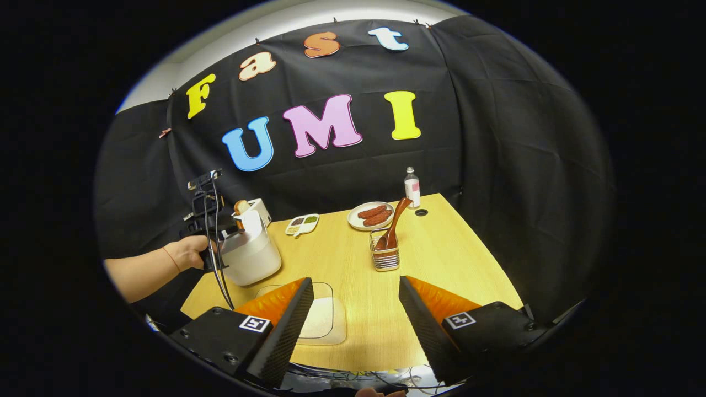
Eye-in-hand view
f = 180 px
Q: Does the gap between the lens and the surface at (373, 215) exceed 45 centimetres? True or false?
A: true
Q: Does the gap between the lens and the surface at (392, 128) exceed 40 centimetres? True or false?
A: true
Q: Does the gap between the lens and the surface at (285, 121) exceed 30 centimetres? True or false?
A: true
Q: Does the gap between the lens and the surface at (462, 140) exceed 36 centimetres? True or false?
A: true
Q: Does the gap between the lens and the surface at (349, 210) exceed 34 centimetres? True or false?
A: true
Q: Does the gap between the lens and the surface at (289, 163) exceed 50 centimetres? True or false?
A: true
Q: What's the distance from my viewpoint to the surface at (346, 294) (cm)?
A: 40.3 centimetres
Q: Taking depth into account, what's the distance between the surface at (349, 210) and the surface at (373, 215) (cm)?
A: 15.1 centimetres
